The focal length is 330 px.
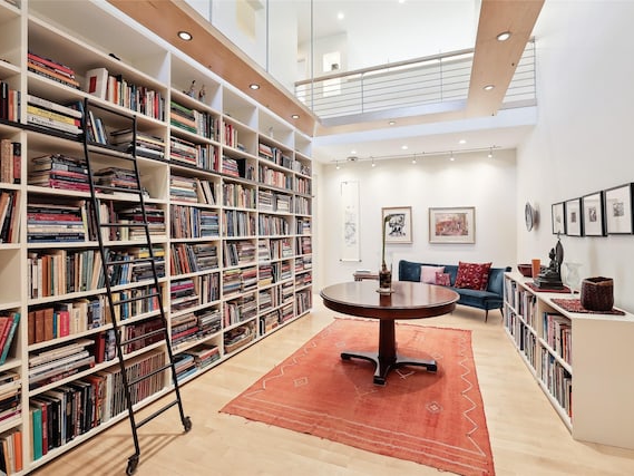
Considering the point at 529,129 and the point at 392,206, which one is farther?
the point at 392,206

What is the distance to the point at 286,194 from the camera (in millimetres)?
4631

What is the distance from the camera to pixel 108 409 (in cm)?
218

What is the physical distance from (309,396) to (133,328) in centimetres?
141

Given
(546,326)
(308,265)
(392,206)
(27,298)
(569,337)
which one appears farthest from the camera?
(392,206)

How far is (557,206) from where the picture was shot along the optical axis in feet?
11.5

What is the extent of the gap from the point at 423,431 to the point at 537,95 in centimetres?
429

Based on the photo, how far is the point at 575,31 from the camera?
2.97 metres

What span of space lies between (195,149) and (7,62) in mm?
1365

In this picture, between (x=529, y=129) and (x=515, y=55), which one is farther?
(x=529, y=129)

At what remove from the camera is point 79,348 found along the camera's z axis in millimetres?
2019

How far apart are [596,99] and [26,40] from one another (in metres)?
3.87

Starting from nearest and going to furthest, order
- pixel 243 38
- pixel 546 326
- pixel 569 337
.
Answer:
pixel 569 337 → pixel 546 326 → pixel 243 38

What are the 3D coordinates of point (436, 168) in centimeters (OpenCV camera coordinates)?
(226, -131, 618)

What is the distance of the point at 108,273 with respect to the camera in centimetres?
216

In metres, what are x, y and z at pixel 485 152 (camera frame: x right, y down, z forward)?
(3.03, -1.55, 5.88)

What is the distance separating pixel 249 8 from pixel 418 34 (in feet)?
11.6

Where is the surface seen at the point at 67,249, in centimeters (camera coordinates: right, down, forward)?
(-159, 7, 210)

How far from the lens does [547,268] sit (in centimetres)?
312

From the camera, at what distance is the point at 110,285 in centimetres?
218

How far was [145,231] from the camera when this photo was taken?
2.39m

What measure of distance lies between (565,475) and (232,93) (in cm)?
391

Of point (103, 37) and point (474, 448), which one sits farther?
point (103, 37)
